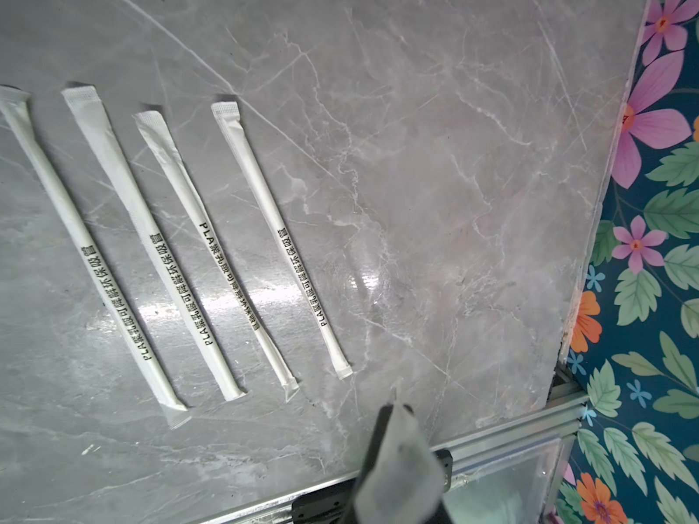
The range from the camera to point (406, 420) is 12.9 cm.
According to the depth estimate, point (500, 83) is 21.5 cm from the camera.
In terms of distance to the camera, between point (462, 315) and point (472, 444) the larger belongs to point (472, 444).
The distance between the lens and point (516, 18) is 19.9 cm.
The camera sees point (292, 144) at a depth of 21.3 cm.
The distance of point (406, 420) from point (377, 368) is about 17.7 cm.
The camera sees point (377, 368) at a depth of 30.2 cm.
